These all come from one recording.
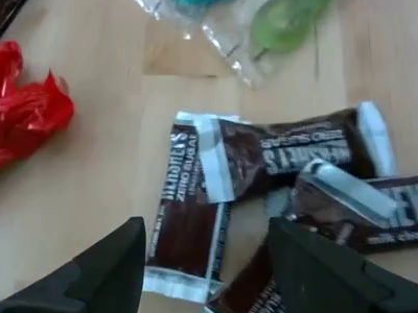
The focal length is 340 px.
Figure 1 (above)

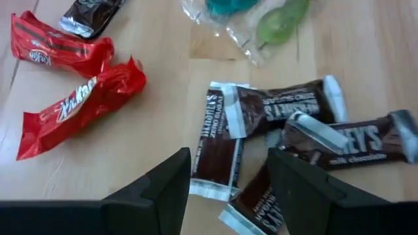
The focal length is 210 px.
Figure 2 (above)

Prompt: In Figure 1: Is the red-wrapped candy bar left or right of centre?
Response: left

